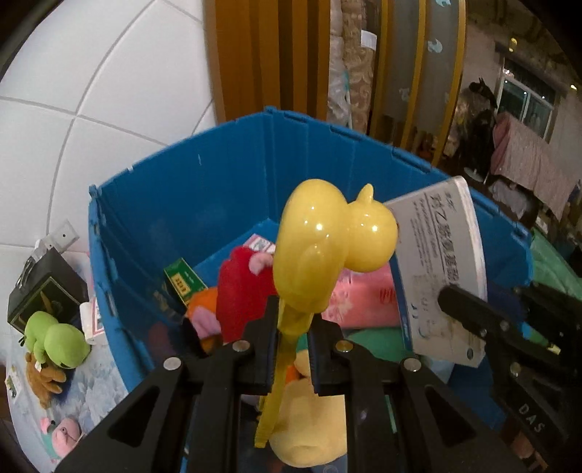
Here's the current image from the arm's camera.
<question>What depth does the camera see point (126, 223) at?</question>
<answer>About 32.9 centimeters</answer>
<question>What depth does the camera see the red plush toy at (244, 291) at?</question>
<answer>About 23.4 centimeters</answer>
<question>What depth does the camera see the large blue plastic bin at (218, 189) at?</question>
<answer>About 45.6 centimeters</answer>
<question>What depth does the camera see the pale yellow plush toy at (309, 426) at?</question>
<answer>About 11.4 centimeters</answer>
<question>What depth does the camera see the small green carton at (184, 282) at?</question>
<answer>About 40.4 centimeters</answer>
<question>What depth does the camera see point (211, 336) at?</question>
<answer>About 25.6 centimeters</answer>
<question>Between point (453, 160) and point (380, 398), which is nearer the lens?</question>
<answer>Point (380, 398)</answer>
